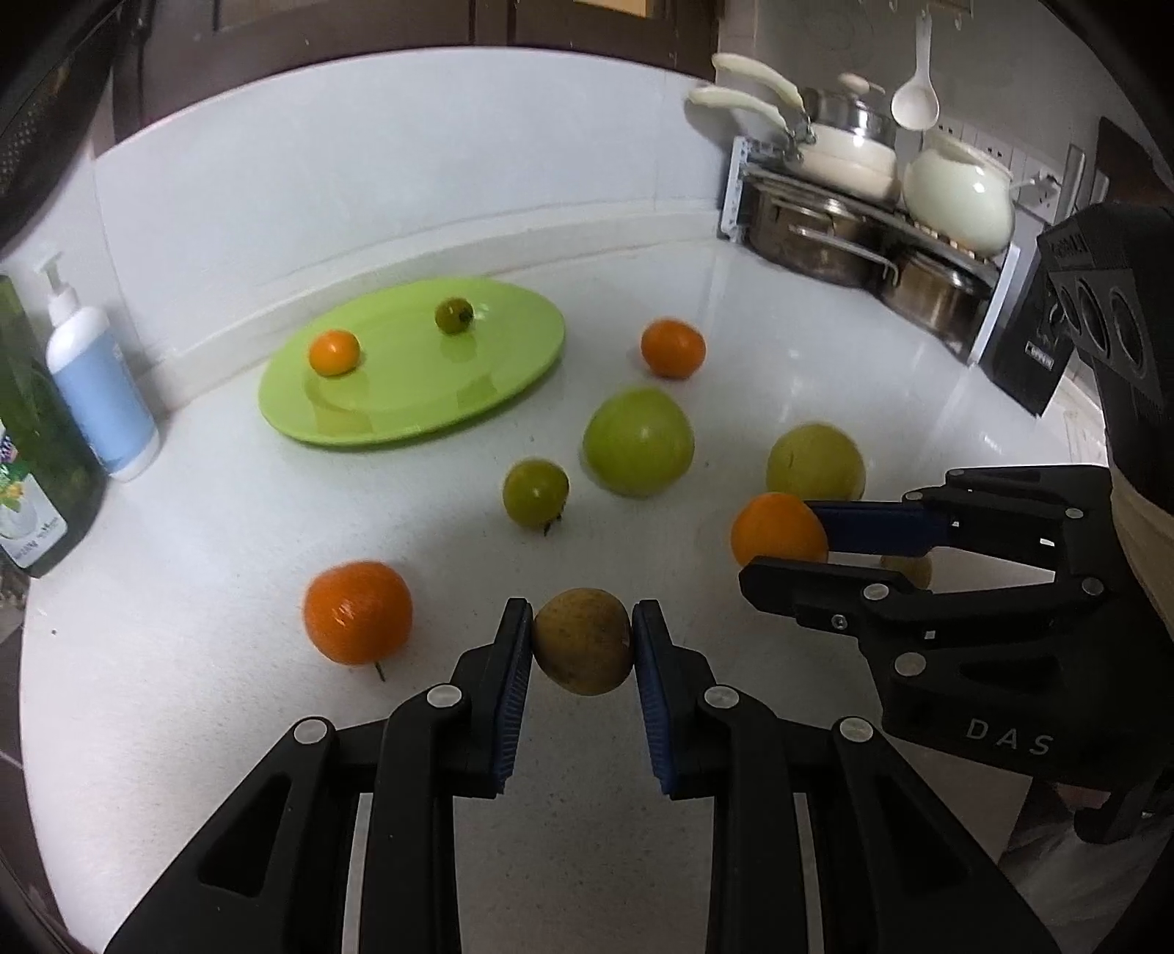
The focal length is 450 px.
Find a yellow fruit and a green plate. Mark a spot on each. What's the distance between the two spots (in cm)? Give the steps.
Yellow fruit: at (580, 630), depth ≈ 10.7 cm
Green plate: at (417, 379), depth ≈ 27.3 cm
Offset across the image ≈ 15.3 cm
Depth offset = 27.3 - 10.7 = 16.6 cm
Distance = √(offset across the image² + depth offset²) = √(15.3² + 16.6²) = 22.6 cm
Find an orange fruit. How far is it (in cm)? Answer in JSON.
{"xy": [356, 610], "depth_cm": 13.2}
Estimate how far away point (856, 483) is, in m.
0.17
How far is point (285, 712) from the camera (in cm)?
13.3
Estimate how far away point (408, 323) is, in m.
0.33
